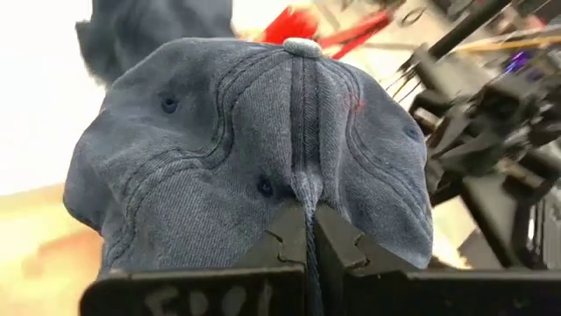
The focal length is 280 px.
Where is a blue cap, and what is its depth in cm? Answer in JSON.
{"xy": [263, 132], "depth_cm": 10.9}
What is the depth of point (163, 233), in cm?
10.7
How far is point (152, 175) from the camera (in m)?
0.113
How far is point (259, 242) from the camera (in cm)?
7.1
